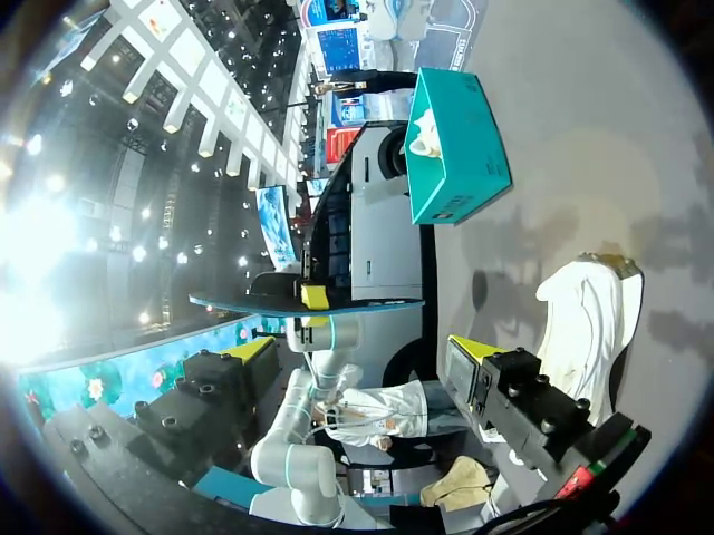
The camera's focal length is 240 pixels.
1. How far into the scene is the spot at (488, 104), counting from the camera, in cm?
38.2 centimetres
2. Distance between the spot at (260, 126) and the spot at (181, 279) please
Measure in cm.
505.4 centimetres
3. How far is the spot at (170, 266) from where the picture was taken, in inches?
157.0 inches
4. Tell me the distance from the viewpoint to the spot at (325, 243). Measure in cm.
292.6 centimetres
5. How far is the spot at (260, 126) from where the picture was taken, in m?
6.120 metres
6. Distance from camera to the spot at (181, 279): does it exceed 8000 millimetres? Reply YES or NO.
NO
